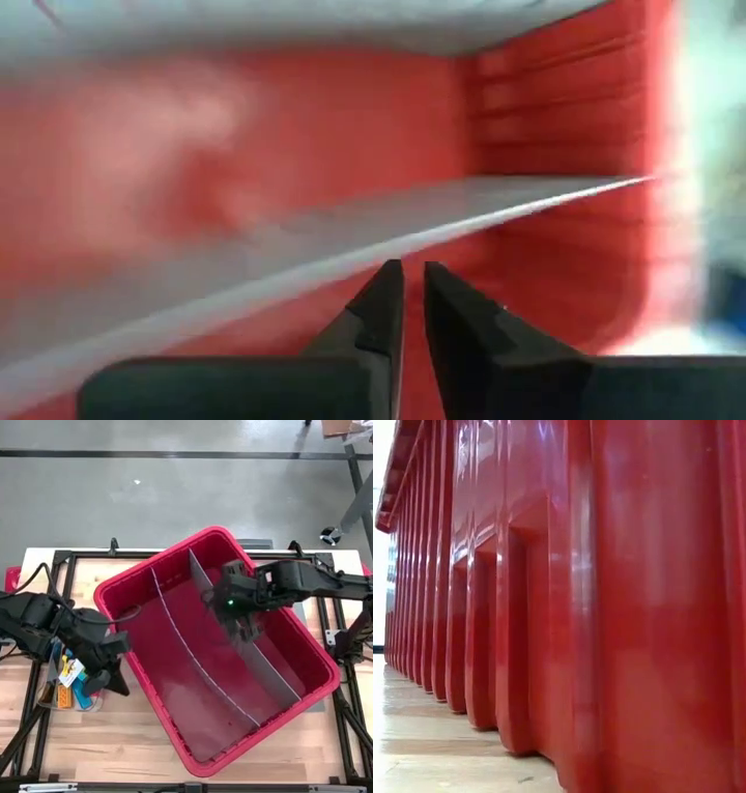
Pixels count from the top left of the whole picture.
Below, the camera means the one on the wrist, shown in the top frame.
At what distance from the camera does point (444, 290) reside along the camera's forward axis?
84 millimetres

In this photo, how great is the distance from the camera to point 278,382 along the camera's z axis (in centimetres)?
3.5

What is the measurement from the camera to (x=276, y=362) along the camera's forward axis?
0.035 m

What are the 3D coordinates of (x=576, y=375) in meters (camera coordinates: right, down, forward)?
(0.020, 0.016, 0.038)

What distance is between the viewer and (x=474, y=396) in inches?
2.61

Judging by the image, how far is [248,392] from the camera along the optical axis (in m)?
0.036

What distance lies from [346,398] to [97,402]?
2.4 cm

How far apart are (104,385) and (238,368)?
13 millimetres

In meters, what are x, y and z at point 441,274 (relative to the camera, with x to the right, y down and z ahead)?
(0.016, 0.016, 0.094)

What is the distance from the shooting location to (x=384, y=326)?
0.067 m

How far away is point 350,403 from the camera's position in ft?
0.118

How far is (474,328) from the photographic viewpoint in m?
0.067

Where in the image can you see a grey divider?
(349, 234)
